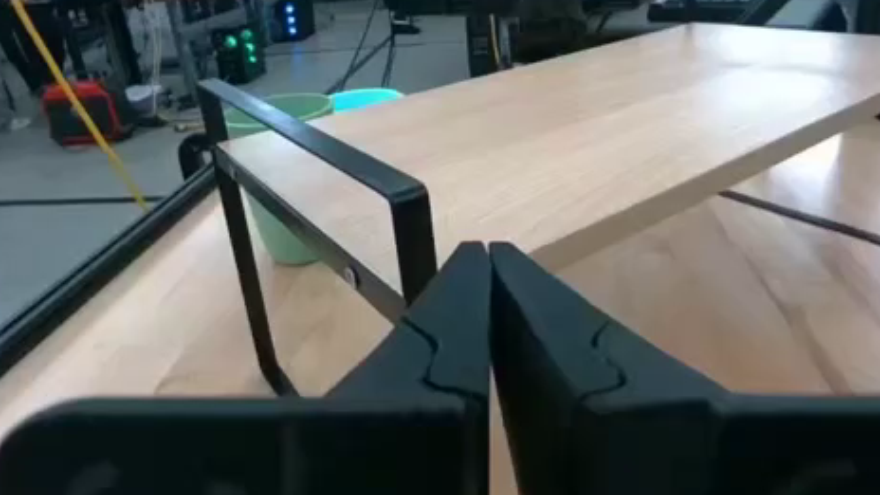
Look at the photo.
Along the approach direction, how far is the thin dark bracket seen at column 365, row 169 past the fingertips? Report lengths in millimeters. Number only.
61

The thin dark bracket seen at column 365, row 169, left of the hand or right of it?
left

